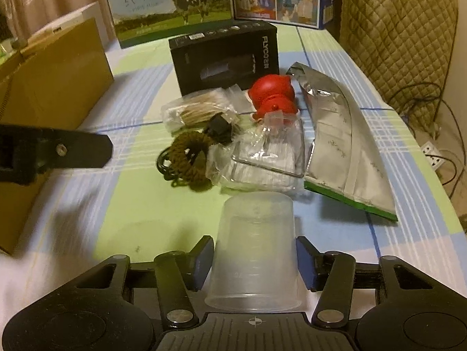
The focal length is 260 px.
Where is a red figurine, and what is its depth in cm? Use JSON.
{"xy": [271, 93], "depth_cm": 24.8}
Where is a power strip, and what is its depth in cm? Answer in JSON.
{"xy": [439, 161], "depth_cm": 54.1}
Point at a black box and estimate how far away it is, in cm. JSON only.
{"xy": [225, 56], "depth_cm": 27.0}
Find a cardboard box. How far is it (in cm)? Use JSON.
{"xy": [52, 88], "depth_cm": 22.9}
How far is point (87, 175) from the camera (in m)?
0.235
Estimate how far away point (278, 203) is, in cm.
14.1
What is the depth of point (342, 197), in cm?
16.6
